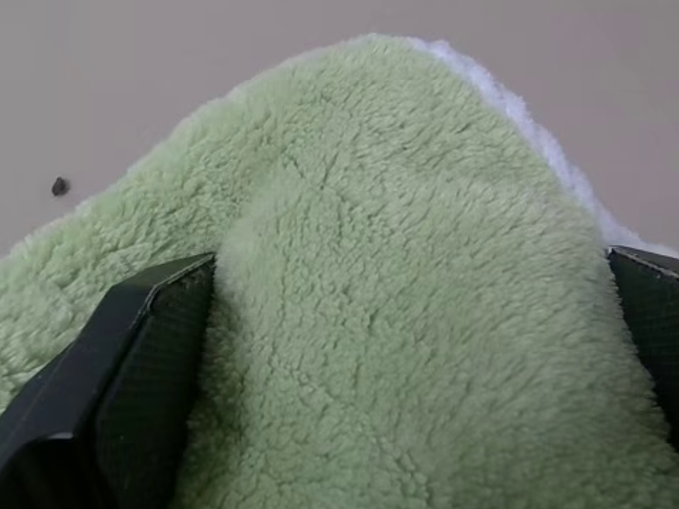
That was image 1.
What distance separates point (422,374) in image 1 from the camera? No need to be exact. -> ~78 mm
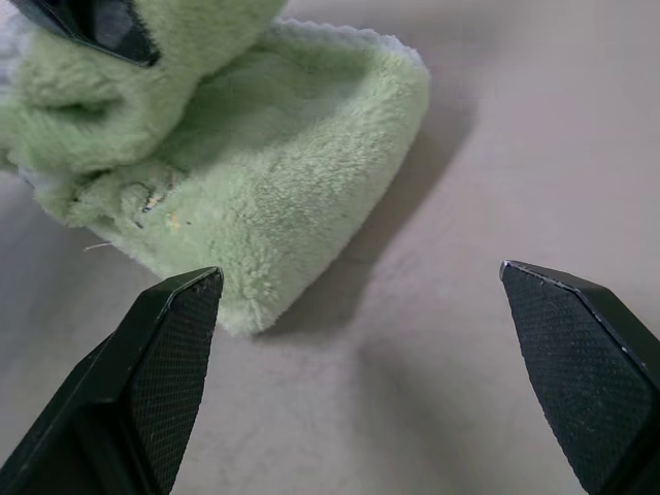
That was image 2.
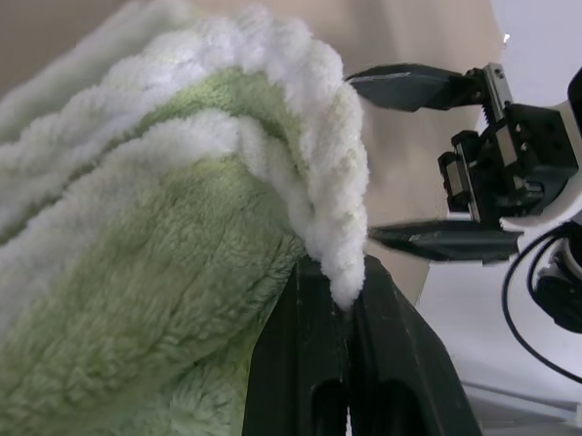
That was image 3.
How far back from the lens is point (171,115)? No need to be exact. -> ~88 mm
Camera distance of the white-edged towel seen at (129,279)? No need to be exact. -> ~75 mm
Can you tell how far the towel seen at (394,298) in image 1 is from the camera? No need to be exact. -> ~84 mm
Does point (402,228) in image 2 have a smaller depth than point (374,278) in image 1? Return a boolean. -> false
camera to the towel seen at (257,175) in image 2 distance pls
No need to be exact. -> ~133 mm
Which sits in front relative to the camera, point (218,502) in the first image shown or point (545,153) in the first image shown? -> point (218,502) in the first image shown
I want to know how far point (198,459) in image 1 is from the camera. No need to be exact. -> ~79 mm
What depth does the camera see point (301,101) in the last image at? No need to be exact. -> ~80 mm
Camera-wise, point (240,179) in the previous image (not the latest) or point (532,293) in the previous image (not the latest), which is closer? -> point (532,293) in the previous image (not the latest)
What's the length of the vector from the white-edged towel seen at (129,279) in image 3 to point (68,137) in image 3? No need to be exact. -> ~31 mm
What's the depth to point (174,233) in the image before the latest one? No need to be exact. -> ~134 mm
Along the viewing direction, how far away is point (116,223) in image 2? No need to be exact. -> ~147 mm
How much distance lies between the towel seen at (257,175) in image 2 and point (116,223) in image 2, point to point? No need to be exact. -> ~58 mm
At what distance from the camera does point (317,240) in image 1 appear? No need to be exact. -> ~91 mm
